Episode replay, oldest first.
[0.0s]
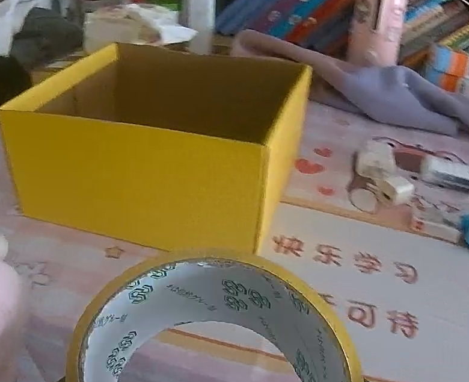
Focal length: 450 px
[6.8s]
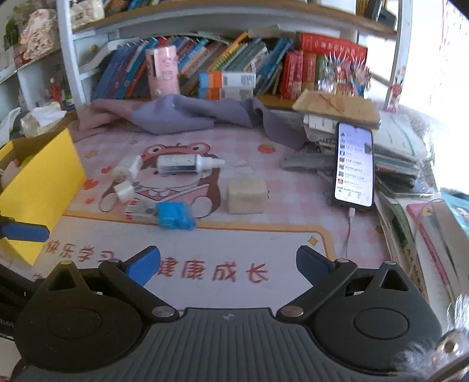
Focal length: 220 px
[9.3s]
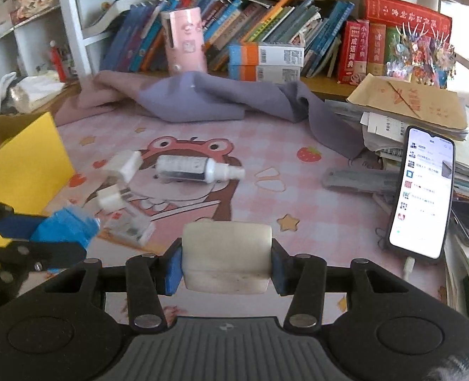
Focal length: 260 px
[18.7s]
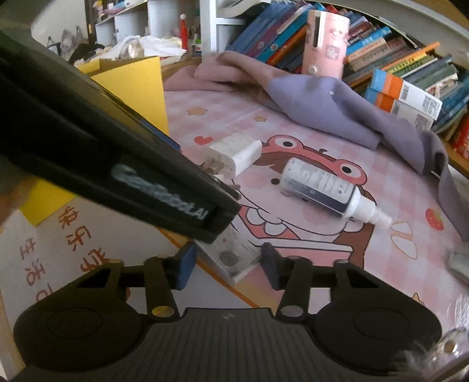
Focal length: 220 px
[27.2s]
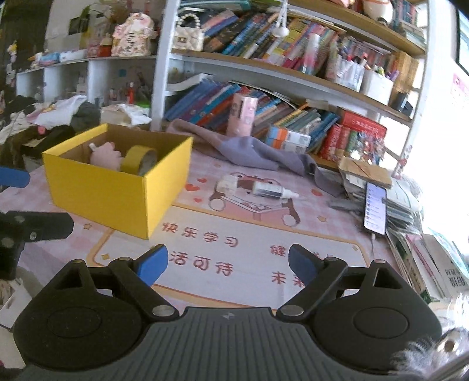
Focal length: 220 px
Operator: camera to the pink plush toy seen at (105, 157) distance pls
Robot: about 0.429 m
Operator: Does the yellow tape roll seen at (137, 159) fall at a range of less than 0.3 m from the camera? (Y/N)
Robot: N
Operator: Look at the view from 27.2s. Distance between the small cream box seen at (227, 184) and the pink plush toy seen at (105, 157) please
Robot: about 0.286 m
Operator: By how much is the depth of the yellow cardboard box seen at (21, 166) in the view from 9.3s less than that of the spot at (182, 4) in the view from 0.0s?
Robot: 0.576 m
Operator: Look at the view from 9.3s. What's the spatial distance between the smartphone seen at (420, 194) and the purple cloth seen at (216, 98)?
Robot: about 0.365 m
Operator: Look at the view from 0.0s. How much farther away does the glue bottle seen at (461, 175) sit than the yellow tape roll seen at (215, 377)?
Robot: about 0.218 m
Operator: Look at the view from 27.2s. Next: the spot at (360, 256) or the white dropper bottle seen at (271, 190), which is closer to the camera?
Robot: the spot at (360, 256)
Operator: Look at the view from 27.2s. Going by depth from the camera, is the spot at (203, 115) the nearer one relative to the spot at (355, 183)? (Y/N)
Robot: N
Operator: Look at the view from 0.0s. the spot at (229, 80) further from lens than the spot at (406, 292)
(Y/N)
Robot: Y
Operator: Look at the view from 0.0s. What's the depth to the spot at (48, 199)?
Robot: about 0.388 m
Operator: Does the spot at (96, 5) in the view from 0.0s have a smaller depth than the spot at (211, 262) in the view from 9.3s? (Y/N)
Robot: N
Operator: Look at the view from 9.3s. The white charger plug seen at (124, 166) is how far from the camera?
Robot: about 0.341 m
